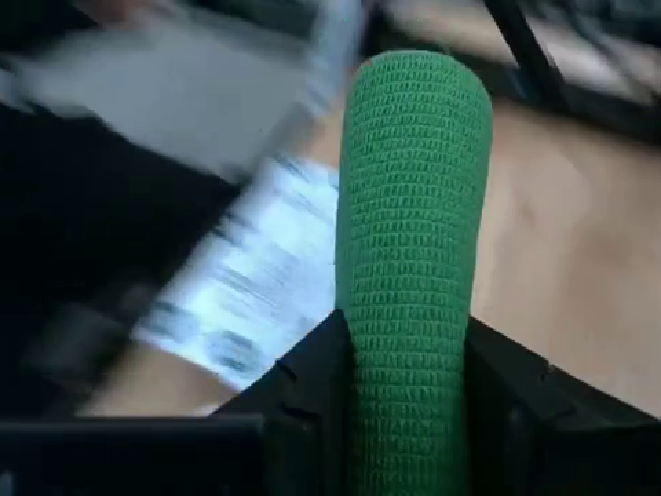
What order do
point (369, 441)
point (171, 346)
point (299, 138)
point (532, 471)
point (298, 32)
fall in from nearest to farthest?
1. point (532, 471)
2. point (369, 441)
3. point (171, 346)
4. point (299, 138)
5. point (298, 32)

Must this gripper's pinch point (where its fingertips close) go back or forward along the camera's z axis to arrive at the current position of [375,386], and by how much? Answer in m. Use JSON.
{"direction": "back", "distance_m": 0.024}

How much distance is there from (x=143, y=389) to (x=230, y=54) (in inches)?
16.73

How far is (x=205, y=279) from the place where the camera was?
30.9 cm

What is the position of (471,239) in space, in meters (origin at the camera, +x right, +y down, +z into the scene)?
(0.031, -0.002, 0.095)

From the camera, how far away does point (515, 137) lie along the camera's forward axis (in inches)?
18.53

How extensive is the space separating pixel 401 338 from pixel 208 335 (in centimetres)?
22.3

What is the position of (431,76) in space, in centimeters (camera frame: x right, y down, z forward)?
(2.3, -3.8, 9.8)

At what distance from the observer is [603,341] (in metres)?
0.335

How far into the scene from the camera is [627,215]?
406 millimetres

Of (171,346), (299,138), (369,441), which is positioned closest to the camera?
(369,441)

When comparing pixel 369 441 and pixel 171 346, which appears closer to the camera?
pixel 369 441

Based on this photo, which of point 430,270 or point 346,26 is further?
point 346,26

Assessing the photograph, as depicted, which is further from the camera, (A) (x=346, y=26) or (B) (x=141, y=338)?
(A) (x=346, y=26)

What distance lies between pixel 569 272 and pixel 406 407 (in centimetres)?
34.8

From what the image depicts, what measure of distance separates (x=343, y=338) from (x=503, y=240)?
0.343 m

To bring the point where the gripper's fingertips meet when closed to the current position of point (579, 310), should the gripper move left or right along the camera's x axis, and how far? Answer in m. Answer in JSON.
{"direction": "right", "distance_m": 0.187}

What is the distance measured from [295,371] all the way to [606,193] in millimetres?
453

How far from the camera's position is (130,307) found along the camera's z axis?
0.312 m

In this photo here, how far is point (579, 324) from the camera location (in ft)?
1.128

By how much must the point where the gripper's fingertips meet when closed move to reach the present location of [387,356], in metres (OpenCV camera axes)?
(-0.005, 0.002, -0.024)

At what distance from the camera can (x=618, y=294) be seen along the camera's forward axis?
1.176ft

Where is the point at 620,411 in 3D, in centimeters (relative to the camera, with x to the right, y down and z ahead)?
(3.9, 2.2, 5.7)

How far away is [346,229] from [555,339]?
0.992 ft

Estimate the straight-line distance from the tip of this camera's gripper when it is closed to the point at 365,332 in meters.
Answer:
0.022

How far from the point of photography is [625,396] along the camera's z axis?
1.019 feet

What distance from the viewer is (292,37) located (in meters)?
0.583
